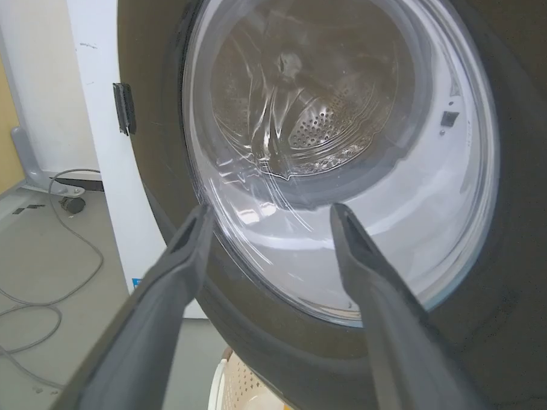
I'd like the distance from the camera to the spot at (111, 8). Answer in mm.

I'd estimate 326 mm.

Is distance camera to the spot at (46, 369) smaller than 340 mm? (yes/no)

no

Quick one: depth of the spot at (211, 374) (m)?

The depth is 0.557 m.

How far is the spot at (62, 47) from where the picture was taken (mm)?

The depth is 795 mm.

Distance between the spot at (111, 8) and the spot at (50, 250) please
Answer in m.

The distance is about 0.729 m.

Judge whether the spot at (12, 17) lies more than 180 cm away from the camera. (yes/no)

no

